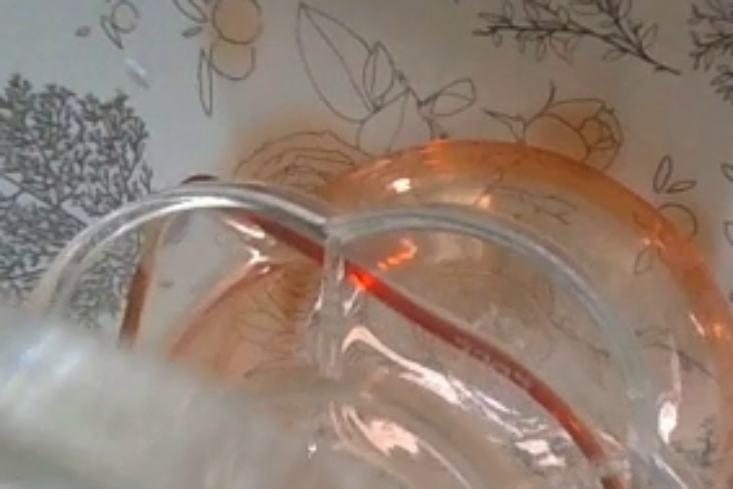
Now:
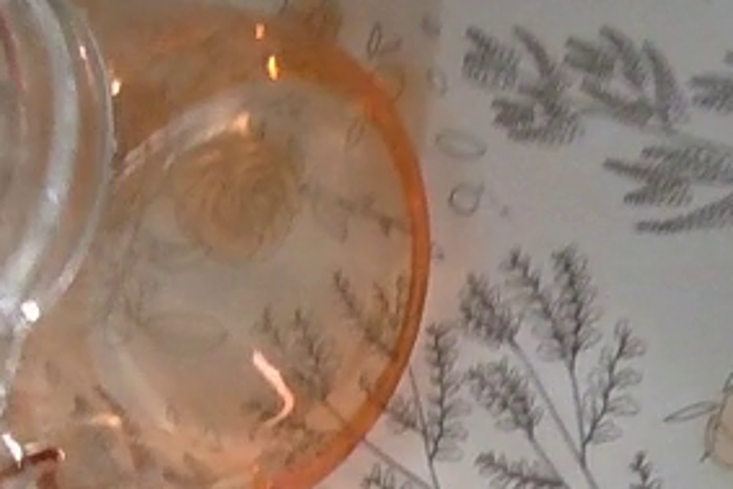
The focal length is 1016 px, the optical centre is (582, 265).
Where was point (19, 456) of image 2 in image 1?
moved
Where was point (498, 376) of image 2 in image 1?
out of view
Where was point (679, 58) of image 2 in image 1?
out of view
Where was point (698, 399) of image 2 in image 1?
out of view
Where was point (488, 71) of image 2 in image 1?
out of view
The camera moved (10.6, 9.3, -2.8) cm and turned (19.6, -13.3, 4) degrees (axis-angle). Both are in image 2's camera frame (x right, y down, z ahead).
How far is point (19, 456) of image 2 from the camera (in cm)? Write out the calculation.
Match in image 1: it moved, so can't triangulate
Depth by eye ≈ 13.6 cm
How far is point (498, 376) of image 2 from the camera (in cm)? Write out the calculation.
Match in image 1: out of view, so can't triangulate
Depth by eye ≈ 19.2 cm
